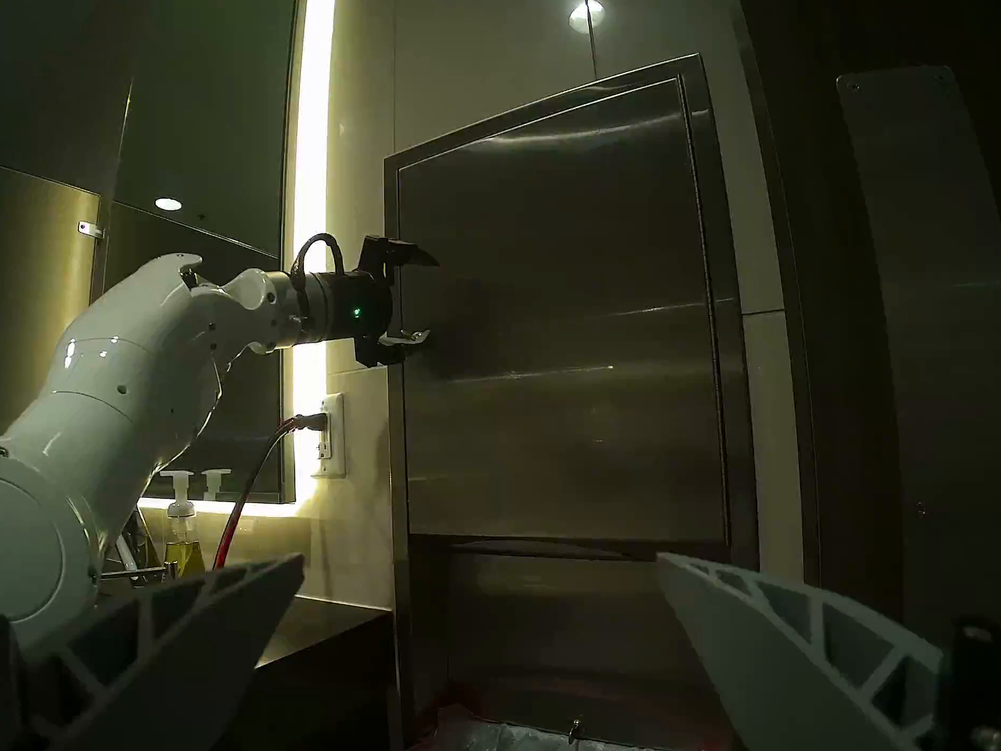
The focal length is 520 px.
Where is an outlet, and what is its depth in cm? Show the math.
Pixel: (331, 442)
Opposite edges: (329, 395), (329, 477)
Size in pixels = 477 - 395 = 82 px
Physical size ~ 11.7 cm
Depth = focal length * physical size / size in pixels = 520 * 11.7 / 82 = 74.2 cm
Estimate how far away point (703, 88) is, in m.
0.509
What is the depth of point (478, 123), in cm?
64.2
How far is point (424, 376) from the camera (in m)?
0.668
